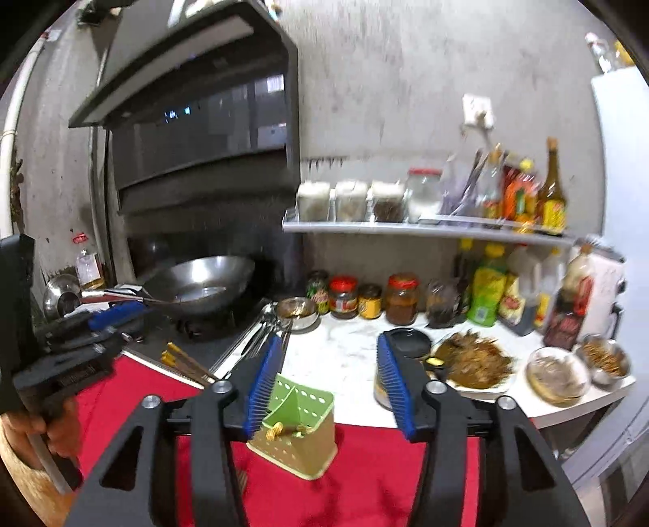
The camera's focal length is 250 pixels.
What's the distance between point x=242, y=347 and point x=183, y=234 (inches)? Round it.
Approximately 21 inches.
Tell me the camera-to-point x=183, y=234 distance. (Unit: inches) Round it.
Approximately 33 inches.
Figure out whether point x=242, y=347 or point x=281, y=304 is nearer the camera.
Point x=242, y=347.
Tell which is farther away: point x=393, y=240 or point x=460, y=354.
Point x=393, y=240.
